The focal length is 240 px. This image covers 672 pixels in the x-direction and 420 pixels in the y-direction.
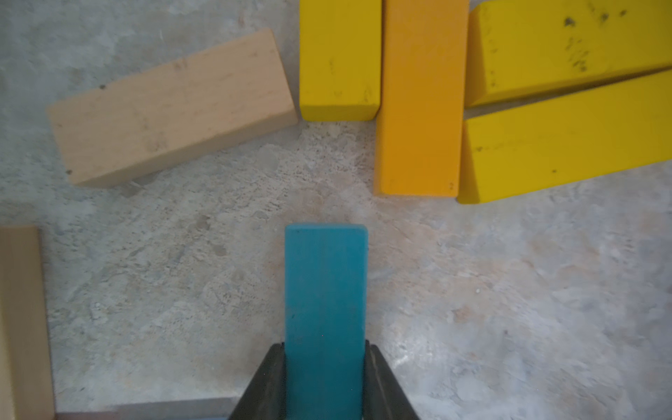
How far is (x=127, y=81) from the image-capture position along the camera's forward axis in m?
0.08

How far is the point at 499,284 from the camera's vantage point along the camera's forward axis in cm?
9.6

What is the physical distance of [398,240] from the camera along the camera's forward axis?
9.4 centimetres

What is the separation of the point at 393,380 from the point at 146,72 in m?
0.12

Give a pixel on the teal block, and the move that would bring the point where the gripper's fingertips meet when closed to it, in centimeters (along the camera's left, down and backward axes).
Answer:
(324,284), offset (0.1, -3.0, 1.4)

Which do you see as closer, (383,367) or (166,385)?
(383,367)

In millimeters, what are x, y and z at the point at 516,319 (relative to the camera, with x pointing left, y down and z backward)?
(-79, 38, -97)

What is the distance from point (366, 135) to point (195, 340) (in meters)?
0.10

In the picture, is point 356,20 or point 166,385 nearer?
point 356,20

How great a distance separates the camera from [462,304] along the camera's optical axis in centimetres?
9.6

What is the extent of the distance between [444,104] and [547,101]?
0.120 ft

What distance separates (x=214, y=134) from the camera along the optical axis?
0.08 m

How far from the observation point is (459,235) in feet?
0.31

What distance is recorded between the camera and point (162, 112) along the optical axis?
0.08m

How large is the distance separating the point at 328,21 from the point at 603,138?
0.10m

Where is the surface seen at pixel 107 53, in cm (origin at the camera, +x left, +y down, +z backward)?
(8.4, -6.0, -9.0)

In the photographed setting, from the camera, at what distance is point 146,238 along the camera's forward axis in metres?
0.09
